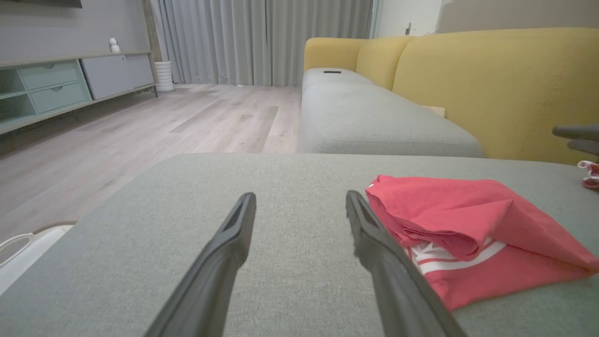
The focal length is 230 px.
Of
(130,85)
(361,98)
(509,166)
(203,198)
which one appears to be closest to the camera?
(203,198)

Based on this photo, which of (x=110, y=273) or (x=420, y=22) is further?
(x=420, y=22)

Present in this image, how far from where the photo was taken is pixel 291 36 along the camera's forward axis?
3.352 meters

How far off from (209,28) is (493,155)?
3.873 meters

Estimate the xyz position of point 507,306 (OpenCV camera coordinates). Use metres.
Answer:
(0.193, 0.120, 0.201)

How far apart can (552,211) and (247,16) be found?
3.914 meters

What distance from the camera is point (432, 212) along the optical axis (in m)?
0.255

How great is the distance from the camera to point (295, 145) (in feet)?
4.928

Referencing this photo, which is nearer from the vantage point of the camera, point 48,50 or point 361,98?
point 361,98

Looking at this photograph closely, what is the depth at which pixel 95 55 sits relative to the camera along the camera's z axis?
5.775 ft

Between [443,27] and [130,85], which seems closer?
[443,27]

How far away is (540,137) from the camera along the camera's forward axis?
2.015ft

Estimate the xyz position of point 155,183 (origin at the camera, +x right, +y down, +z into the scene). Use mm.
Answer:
(-248, 9, 388)

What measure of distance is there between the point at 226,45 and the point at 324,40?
1.654 metres

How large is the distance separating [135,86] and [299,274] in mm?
2843

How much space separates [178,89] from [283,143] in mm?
2533

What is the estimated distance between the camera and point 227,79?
3.651 metres

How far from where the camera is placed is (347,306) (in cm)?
20.4

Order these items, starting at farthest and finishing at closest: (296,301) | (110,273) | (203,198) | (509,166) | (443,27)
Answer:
(443,27), (509,166), (203,198), (110,273), (296,301)

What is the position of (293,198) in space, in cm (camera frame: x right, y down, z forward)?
(-0.9, 3.0, 33.4)

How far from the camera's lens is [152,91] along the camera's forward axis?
2960 mm

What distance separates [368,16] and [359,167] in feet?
12.231

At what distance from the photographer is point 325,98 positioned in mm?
1078
